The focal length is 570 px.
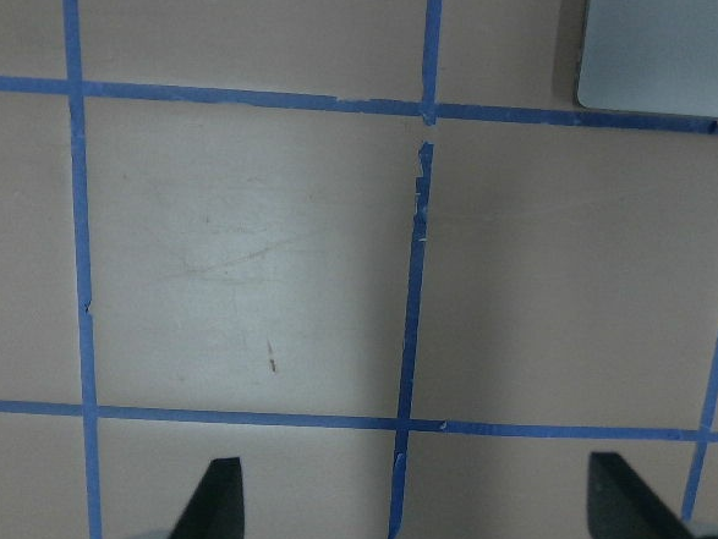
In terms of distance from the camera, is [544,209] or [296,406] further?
[296,406]

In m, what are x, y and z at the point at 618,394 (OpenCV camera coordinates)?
(0.203, 0.098, 0.443)

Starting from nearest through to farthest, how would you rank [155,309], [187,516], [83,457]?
[187,516] < [155,309] < [83,457]

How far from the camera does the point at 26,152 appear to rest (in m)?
0.397

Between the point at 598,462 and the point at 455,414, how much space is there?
0.317 meters

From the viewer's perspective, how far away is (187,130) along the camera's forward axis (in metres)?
0.394

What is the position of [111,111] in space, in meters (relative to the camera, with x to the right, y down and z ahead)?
(-0.170, -0.108, 0.391)

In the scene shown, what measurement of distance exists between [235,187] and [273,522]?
10.83 inches

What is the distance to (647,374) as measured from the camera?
1.440 ft

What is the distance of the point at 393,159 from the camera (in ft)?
1.311

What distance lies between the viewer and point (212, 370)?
1.435ft

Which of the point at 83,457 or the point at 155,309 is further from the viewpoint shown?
the point at 83,457

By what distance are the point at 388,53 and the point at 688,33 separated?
20.0cm

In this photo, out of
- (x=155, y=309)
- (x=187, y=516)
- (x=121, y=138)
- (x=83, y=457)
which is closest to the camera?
(x=187, y=516)

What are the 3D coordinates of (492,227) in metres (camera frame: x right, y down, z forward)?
(0.097, -0.030, 0.412)

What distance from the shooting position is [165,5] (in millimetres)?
375

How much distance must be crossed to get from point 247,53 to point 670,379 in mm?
399

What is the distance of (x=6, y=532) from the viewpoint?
47.0 cm

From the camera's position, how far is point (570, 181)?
0.403 metres

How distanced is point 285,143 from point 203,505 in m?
0.308

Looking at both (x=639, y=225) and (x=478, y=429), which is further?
(x=478, y=429)

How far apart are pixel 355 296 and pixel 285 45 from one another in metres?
0.182

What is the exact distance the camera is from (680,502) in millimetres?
468
